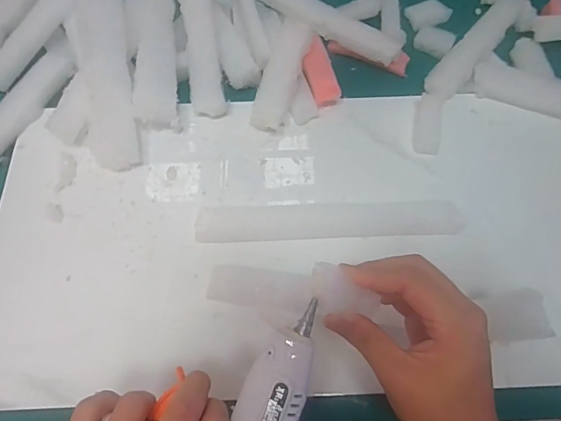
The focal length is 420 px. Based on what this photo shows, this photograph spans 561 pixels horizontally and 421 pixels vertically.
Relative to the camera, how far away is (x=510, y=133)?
44.1cm

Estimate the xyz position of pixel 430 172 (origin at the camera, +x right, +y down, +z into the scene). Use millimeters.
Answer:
(151, -39, 423)

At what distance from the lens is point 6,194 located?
0.414 metres

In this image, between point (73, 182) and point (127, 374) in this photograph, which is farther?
point (73, 182)

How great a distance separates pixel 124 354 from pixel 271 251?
6.07 inches

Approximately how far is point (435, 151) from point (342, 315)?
0.246 metres

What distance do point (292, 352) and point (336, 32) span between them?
38.4cm

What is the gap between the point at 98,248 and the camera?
389 mm

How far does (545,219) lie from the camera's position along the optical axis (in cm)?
39.5

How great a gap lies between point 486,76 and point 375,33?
134 millimetres

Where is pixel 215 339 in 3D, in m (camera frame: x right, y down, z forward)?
(-0.055, 0.109, 0.353)

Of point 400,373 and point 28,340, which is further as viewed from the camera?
point 28,340

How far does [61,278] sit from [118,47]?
23.6 centimetres

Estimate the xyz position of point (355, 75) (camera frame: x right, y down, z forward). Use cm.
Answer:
(8.8, -15.8, 48.7)

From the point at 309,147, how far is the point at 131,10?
0.790ft

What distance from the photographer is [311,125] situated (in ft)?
1.475

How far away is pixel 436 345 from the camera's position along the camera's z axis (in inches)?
9.53

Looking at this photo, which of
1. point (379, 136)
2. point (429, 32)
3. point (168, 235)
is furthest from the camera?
point (429, 32)

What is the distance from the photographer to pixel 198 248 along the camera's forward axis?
38.8cm

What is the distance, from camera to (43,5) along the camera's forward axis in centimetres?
48.4

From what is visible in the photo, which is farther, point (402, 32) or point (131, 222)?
point (402, 32)

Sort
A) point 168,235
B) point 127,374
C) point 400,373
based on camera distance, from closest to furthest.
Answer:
point 400,373
point 127,374
point 168,235

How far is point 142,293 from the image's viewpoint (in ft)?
1.232
